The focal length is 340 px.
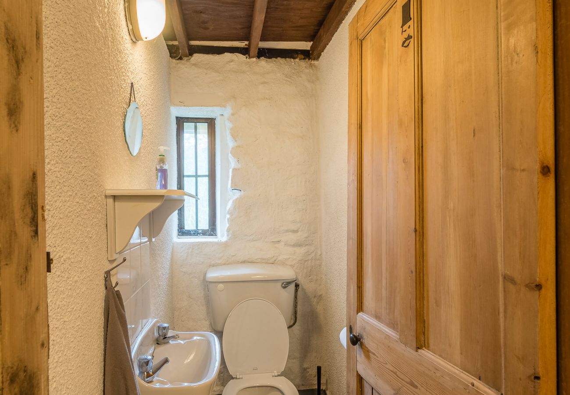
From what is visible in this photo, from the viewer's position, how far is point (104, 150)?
2.85 ft

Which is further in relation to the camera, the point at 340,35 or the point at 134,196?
the point at 340,35

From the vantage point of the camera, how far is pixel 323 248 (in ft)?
6.63

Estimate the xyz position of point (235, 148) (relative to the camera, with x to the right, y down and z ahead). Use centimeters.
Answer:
(-30, -29, 202)

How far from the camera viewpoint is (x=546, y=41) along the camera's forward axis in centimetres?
50

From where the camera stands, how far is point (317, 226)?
6.81ft

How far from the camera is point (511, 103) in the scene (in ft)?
1.79

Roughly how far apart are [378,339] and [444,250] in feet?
1.24

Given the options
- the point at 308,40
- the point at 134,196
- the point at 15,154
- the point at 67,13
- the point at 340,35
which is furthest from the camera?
the point at 308,40

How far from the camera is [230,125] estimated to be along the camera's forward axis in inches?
80.0

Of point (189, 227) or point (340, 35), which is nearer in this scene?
point (340, 35)

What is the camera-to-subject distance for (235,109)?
2.02m

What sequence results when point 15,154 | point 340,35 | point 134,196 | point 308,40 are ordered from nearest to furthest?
point 15,154 → point 134,196 → point 340,35 → point 308,40

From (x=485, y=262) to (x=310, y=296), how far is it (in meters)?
1.54

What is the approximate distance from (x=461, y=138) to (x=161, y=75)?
1.49 metres

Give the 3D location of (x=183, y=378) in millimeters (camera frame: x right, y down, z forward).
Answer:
(-370, 659, 1222)

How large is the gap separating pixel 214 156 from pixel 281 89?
60 cm

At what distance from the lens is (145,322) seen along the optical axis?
1297 millimetres

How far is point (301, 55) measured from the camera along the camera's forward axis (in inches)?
81.6

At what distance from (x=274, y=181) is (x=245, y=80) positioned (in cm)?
64

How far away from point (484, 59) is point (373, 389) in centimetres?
89

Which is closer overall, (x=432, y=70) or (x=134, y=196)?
(x=432, y=70)

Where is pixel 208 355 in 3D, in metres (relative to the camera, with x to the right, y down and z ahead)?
(-0.31, 0.63, 1.33)
